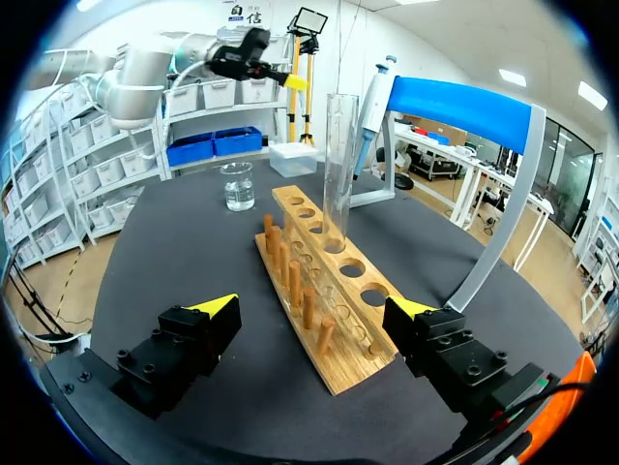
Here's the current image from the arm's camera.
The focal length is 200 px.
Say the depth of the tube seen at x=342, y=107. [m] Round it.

0.11 m

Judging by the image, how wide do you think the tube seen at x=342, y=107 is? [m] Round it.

0.02 m

